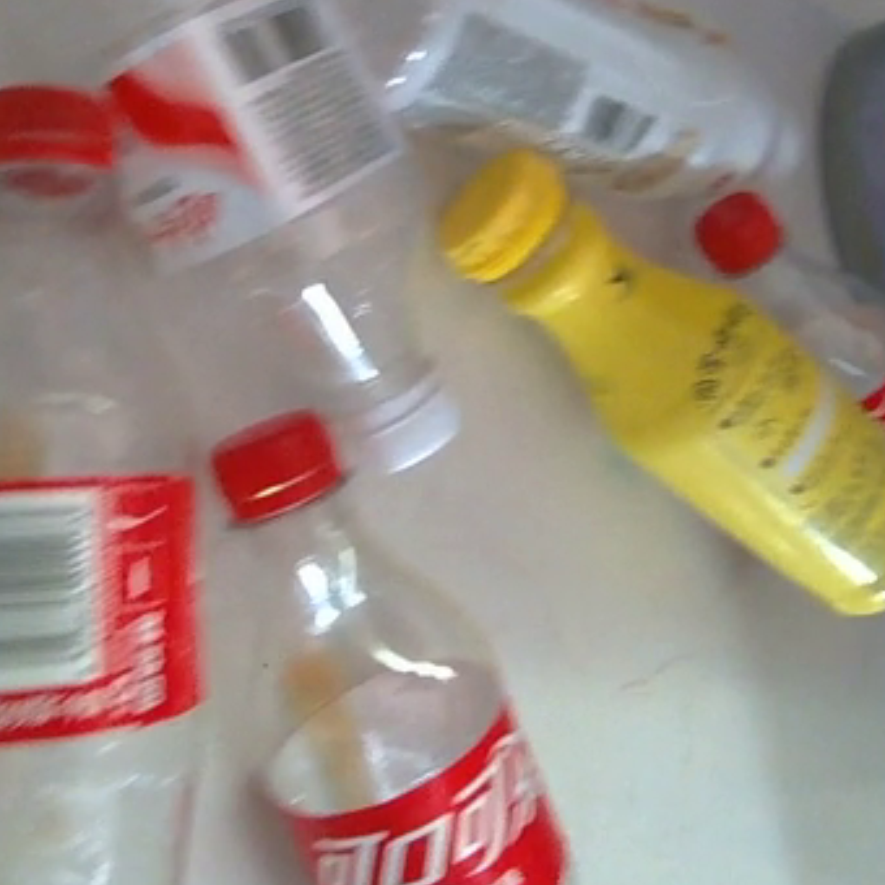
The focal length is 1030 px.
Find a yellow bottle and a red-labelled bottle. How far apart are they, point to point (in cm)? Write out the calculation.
Yellow bottle: pixel (706, 394), depth ≈ 31.8 cm
Red-labelled bottle: pixel (399, 776), depth ≈ 22.6 cm
Gap across the image ≈ 12.2 cm
Depth gap = 31.8 - 22.6 = 9.2 cm
Straight-line distance = sqrt(gap across the image^2 + depth gap^2) = sqrt(12.2^2 + 9.2^2) = 15.3 cm
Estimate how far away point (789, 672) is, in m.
0.418
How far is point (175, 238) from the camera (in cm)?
24.2
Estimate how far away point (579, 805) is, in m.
0.333
